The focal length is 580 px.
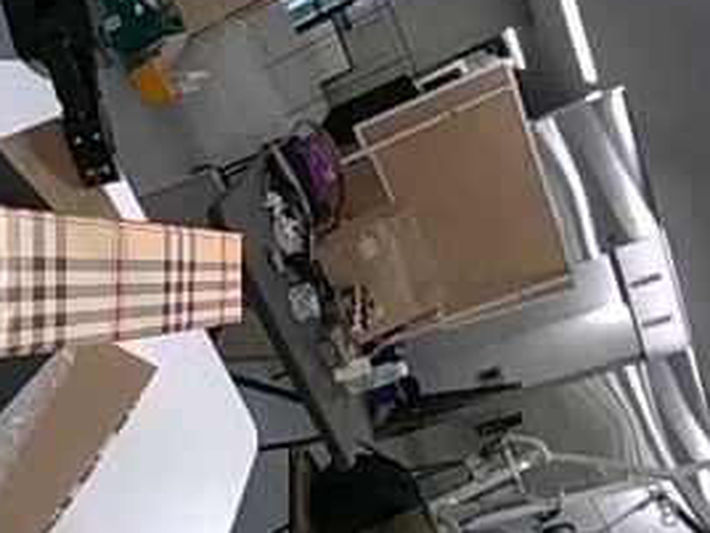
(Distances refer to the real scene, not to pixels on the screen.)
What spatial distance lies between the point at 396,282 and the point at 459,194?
169.6cm

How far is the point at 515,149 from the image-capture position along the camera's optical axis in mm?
3340

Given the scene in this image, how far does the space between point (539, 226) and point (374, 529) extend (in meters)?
2.134

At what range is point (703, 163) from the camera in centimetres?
371.8

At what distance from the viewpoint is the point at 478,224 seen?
11.557 ft

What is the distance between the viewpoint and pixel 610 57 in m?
4.482

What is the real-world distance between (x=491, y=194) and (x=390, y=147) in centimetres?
64.5

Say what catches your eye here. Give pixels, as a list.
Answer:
- plaid box [115, 279]

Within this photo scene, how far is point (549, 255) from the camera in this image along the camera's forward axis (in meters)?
3.615

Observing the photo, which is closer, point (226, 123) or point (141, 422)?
point (141, 422)

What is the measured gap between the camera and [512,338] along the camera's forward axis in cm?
560.2

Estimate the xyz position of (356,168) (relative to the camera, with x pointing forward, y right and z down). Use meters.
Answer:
(3.417, -0.005, -0.575)

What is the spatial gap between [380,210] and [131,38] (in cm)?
175.1

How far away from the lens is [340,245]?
1851mm

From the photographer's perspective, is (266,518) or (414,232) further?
(266,518)

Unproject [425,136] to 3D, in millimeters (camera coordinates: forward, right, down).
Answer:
(3339, 383, -734)

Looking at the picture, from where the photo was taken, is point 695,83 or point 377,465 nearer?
point 377,465

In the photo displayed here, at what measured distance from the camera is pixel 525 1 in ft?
19.824
